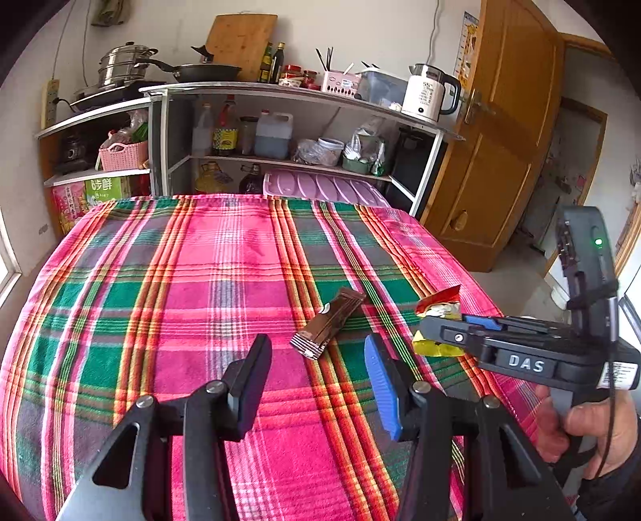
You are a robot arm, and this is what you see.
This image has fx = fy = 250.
Since the white kettle won't move, the brown sachet must go to the right in the image to meet it.
In distance from the camera, the brown sachet compared with the white kettle is closer.
the depth move for the brown sachet to reach the pink-lidded storage box at column 285, row 183, relative to the camera, is farther
Horizontal move in the image needed to bring the white kettle to the pink-lidded storage box at column 285, row 183: left.
The vertical direction in the picture that takes the pink-lidded storage box at column 285, row 183 to the white kettle is up.
